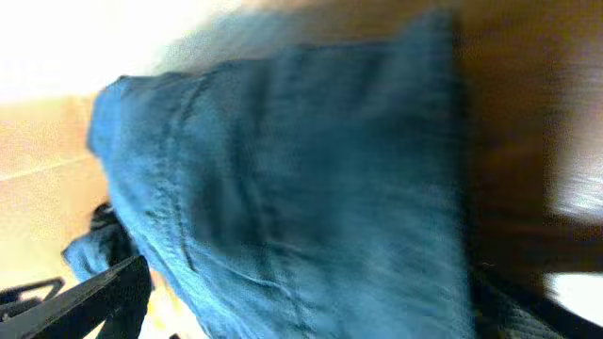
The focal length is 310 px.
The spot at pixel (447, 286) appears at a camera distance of 7.3 centimeters.
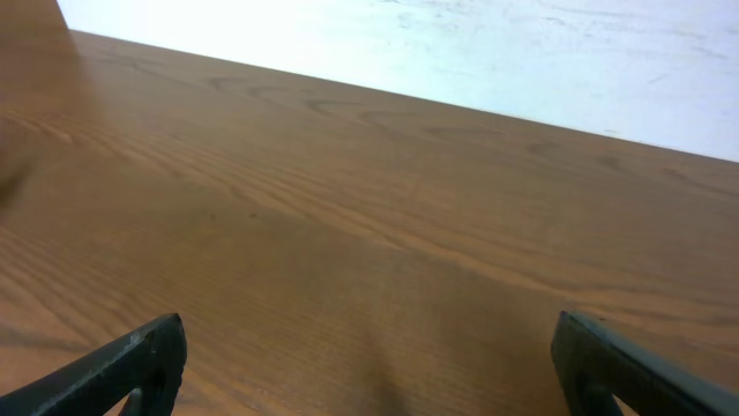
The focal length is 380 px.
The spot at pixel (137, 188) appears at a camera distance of 39.8 centimeters.
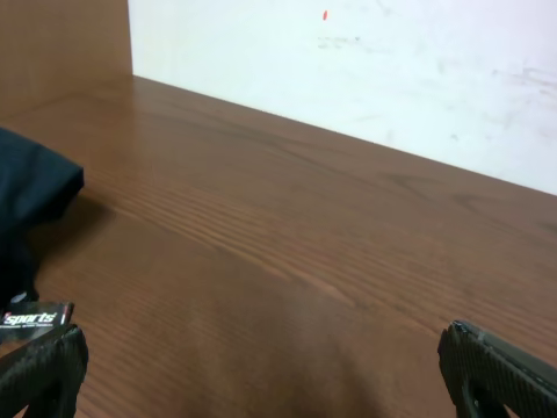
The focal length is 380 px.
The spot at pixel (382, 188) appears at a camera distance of 49.2 centimeters.
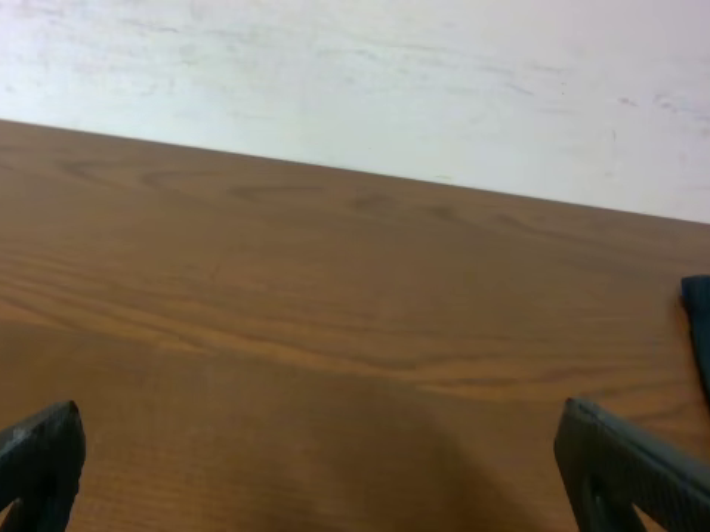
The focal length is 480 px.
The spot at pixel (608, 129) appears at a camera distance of 57.1 centimeters.
